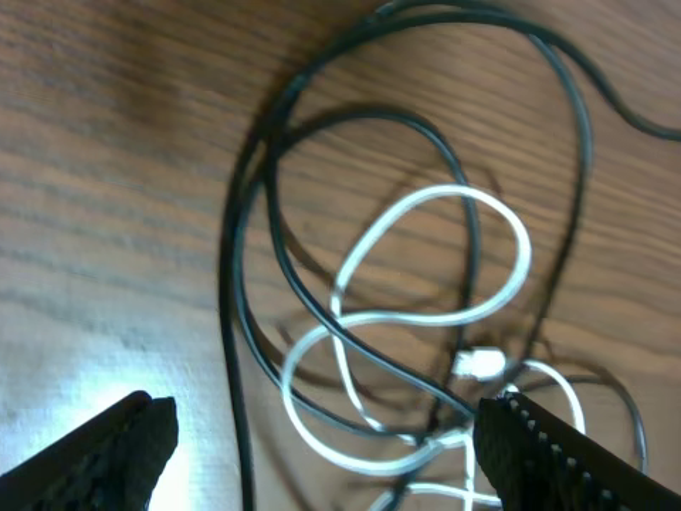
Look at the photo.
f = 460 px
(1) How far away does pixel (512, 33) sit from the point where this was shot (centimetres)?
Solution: 20.3 cm
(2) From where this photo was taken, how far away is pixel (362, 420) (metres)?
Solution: 0.217 m
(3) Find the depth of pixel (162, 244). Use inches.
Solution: 6.5 in
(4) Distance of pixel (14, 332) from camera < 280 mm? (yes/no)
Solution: yes
